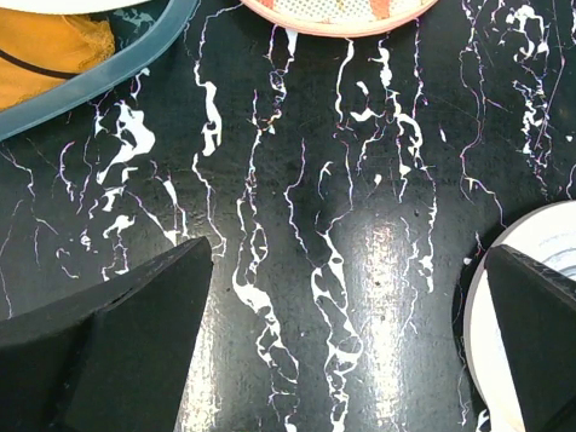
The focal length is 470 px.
Quick sanity check: is the teal bin at pixel (133, 22) closer than 600 millimetres to the end effector tips?
1. No 2. Yes
2.
